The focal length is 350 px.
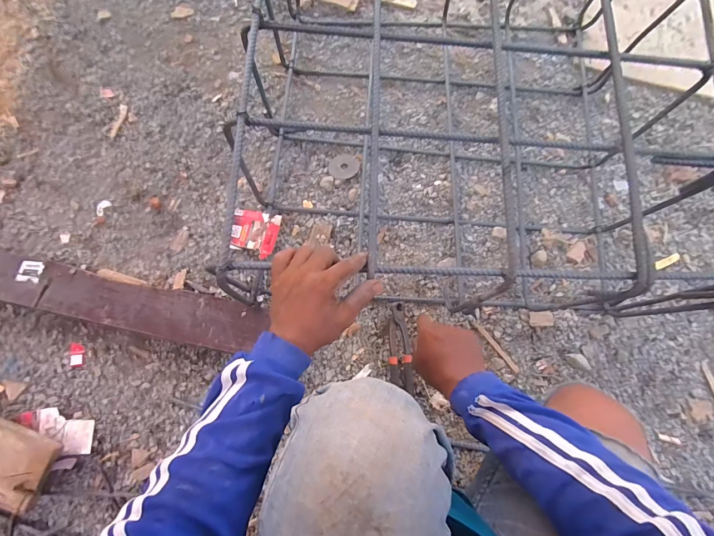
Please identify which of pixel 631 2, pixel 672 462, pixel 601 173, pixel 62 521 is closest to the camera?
pixel 62 521

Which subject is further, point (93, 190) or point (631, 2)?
point (631, 2)

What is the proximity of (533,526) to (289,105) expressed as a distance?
0.823 m

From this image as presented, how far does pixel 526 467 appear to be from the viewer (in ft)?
1.127

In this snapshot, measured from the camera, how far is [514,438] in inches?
13.91

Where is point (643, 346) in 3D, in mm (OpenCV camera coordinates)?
(556, 154, 682)

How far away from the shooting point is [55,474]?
55.0 centimetres

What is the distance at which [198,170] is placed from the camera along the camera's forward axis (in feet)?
2.400

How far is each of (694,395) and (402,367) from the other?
1.826 feet

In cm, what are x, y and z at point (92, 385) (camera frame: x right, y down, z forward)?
(-47.2, 21.0, 60.2)

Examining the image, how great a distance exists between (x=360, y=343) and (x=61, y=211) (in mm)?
667

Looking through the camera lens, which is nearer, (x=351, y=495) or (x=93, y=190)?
(x=351, y=495)

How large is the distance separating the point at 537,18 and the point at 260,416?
105.5 centimetres

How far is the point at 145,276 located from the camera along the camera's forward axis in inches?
26.01

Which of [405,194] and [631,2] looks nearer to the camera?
[405,194]

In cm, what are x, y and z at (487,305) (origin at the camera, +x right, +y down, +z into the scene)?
(25.4, 7.5, 68.2)

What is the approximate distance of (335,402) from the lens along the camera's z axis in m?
0.266

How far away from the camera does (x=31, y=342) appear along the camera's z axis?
61.9 centimetres

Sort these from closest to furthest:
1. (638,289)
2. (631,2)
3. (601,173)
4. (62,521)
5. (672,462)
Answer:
(638,289) → (62,521) → (672,462) → (601,173) → (631,2)

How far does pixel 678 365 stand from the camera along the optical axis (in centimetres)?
68.0

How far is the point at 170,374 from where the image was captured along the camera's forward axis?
0.617m

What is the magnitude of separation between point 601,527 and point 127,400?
686mm

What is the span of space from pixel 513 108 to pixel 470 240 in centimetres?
32.7
